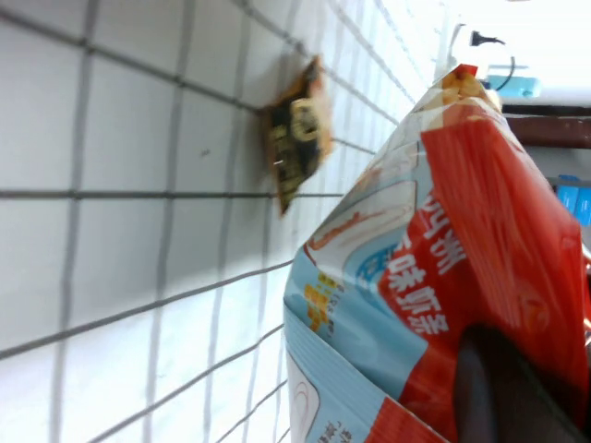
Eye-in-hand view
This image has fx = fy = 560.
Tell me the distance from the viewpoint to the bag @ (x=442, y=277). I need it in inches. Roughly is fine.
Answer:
about 4 inches
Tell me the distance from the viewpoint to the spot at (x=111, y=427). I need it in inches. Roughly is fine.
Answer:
about 8 inches
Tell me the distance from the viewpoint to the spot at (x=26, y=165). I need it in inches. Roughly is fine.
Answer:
about 6 inches
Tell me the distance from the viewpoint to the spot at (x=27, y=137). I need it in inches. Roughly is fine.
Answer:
about 6 inches
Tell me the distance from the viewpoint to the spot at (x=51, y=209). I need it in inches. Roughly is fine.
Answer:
about 7 inches
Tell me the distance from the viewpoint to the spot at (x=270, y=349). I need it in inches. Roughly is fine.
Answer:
about 14 inches
